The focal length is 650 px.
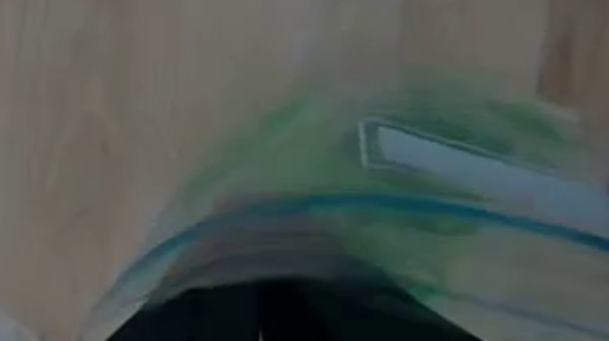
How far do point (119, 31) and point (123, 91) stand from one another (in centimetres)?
2.1

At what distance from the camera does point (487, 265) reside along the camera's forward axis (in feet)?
0.727

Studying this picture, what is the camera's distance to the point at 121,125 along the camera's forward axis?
219 millimetres

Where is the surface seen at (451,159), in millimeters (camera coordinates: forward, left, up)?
(217, -45, 4)

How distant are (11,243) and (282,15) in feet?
0.414

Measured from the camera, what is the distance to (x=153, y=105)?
0.714ft

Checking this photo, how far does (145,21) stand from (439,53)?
0.316 feet

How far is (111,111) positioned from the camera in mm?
218

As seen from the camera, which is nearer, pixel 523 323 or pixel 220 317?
pixel 220 317

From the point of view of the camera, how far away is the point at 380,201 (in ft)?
0.716

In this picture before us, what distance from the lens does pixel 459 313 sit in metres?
0.223

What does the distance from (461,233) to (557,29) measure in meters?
0.070

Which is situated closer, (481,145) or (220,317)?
(220,317)

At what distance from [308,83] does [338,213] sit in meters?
0.043

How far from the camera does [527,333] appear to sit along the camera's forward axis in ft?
0.736

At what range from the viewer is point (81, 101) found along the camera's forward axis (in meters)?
0.218

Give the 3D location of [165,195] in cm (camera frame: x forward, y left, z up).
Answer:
(22.1, 4.7, -0.9)

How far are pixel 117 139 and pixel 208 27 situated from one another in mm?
50

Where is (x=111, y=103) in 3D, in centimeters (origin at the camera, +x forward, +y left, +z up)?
(21.8, 6.6, 2.3)

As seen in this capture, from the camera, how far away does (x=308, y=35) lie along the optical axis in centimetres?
21.4

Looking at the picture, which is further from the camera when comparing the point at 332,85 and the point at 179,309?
the point at 332,85
